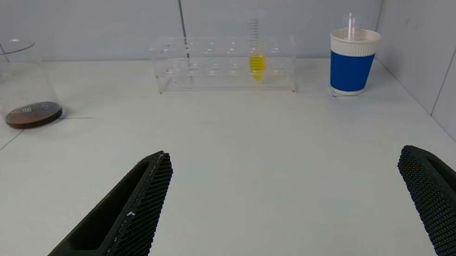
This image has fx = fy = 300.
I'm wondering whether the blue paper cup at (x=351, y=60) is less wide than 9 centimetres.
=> Yes.
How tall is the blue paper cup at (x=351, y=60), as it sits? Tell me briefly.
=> Its top is 9.0 centimetres up.
